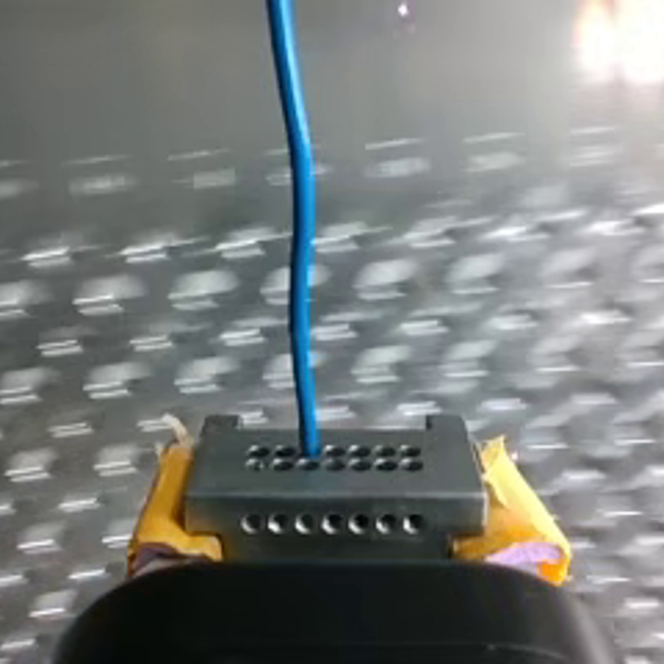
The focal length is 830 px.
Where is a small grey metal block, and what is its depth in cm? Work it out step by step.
Position in the image: (374, 502)
Edge pixels: (186, 486), (482, 486)
Span in the image = 482 - 186 = 296 px
Physical span ≈ 4.0 cm
Distance from the camera = focal length * physical span / span in the image = 830 * 4.0 / 296 = 11.2 cm
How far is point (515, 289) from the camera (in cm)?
18.2
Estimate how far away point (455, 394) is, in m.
0.192
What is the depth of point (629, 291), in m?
0.183
